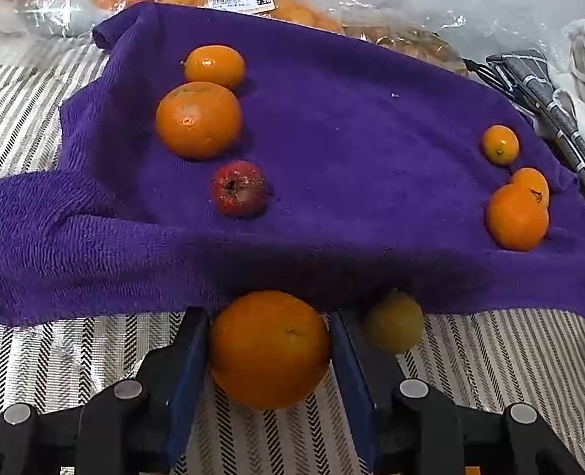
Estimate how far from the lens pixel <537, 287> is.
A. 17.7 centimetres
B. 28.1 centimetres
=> A
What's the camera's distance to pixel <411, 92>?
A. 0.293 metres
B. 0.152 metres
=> A
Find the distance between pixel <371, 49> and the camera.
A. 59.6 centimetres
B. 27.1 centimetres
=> B
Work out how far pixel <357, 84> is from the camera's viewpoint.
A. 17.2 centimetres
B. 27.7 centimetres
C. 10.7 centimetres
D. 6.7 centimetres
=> B
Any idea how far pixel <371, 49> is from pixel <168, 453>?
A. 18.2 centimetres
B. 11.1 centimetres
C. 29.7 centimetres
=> C
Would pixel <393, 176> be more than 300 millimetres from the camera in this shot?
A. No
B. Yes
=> A
